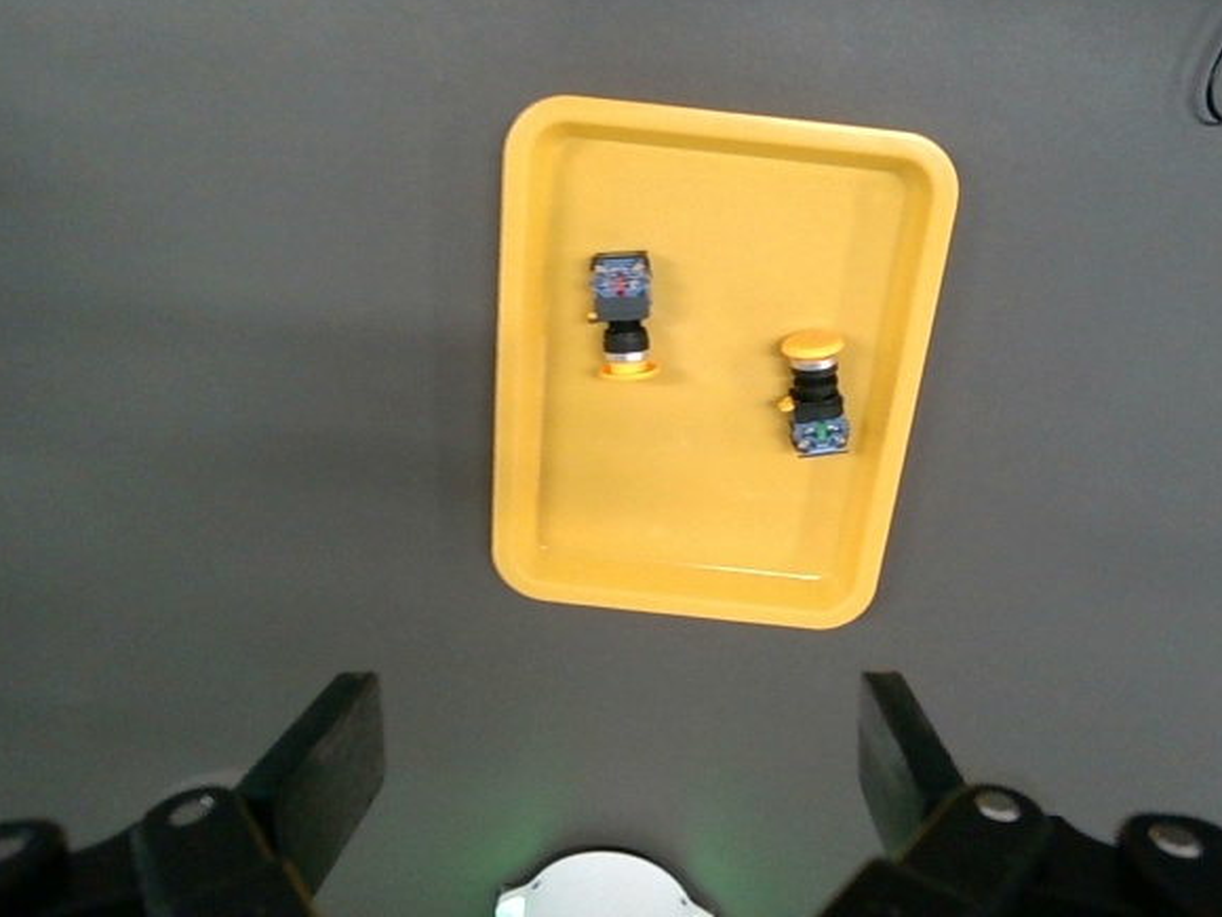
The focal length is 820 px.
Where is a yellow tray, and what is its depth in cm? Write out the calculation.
Location: (660, 494)
Endpoints: (683, 615), (737, 114)
Size in the image = √((737 - 683)² + (615 - 114)²) = 504 px
Actual size ≈ 33.2 cm
Distance from the camera = focal length × actual size / size in the image = 820 × 33.2 / 504 = 54.0 cm
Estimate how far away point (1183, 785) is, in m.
0.63
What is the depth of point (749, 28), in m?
0.47
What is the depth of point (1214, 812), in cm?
64.1
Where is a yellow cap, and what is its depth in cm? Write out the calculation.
Location: (810, 346)
Endpoints: (782, 344), (843, 344)
Size in the image = 843 - 782 = 61 px
Actual size ≈ 3.7 cm
Distance from the camera = focal length × actual size / size in the image = 820 × 3.7 / 61 = 49.7 cm
